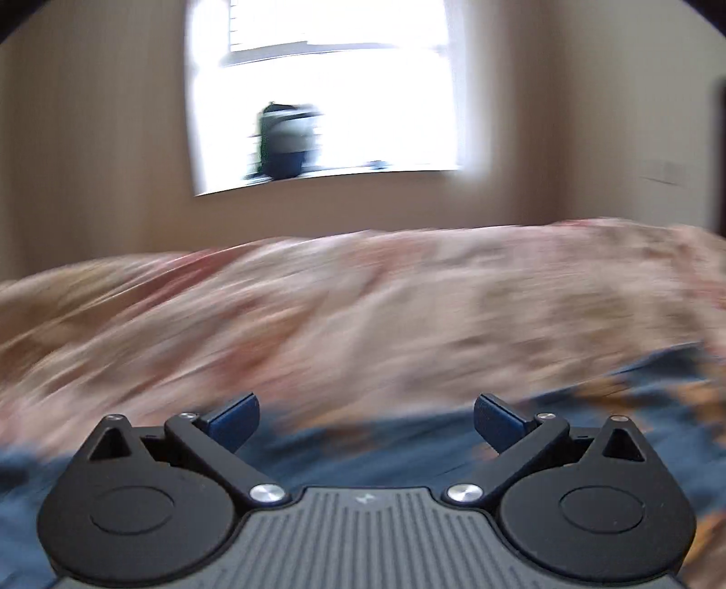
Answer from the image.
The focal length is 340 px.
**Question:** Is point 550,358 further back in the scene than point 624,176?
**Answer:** No

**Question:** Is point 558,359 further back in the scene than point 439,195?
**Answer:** No

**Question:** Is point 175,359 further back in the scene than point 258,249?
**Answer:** No

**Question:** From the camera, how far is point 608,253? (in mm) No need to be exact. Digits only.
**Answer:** 391

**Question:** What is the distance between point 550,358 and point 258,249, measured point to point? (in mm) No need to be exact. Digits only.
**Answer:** 387

